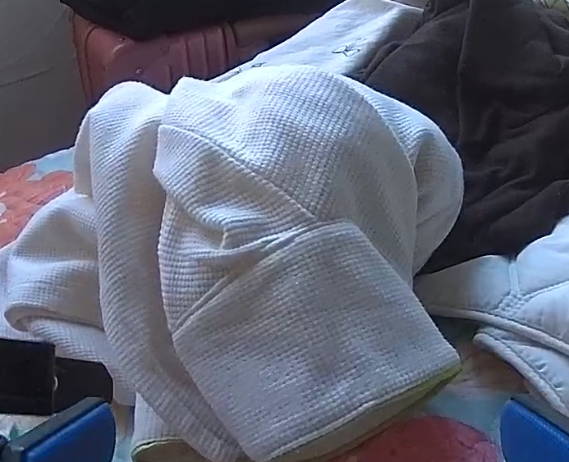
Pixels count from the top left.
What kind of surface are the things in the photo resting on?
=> They are resting on a colourful patterned fabric, like a bedspread.
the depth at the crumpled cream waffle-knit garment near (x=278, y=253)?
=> 24.5 centimeters
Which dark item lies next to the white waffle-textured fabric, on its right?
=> A dark brown piece of fabric
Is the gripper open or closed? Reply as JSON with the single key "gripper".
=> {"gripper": "open"}
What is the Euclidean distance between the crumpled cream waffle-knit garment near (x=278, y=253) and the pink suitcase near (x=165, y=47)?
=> 40.6 centimeters
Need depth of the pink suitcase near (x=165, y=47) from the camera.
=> 58.3 centimeters
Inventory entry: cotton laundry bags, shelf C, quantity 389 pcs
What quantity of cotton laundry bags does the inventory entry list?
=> The entry lists 389 pcs of cotton laundry bags.
